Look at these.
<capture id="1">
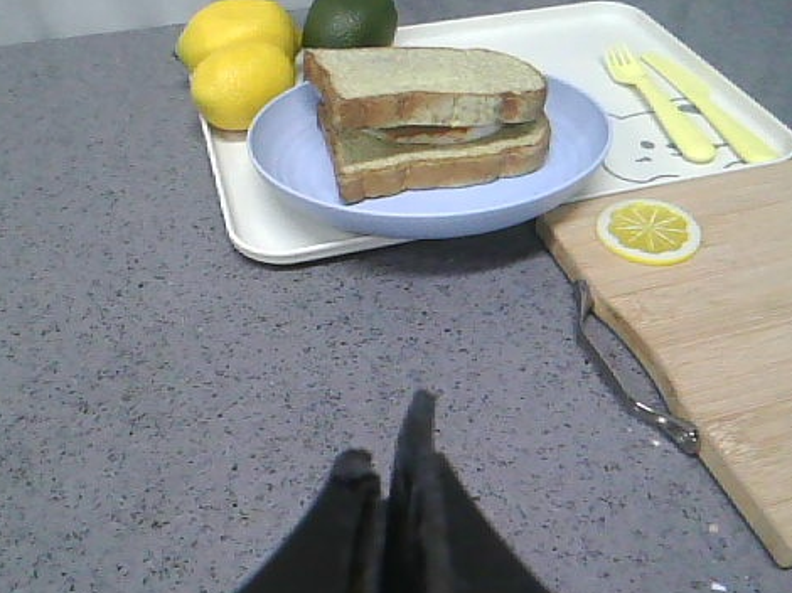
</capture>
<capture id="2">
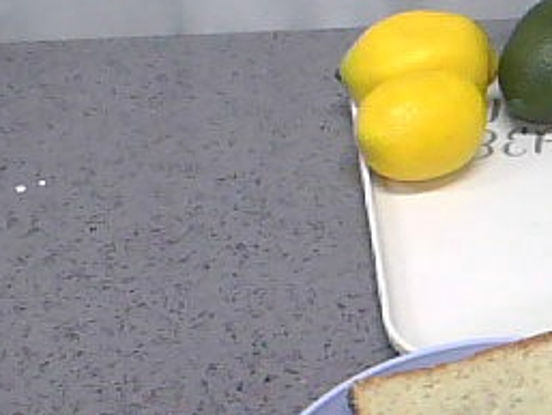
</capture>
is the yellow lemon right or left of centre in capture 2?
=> right
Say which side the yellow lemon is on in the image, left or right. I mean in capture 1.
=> left
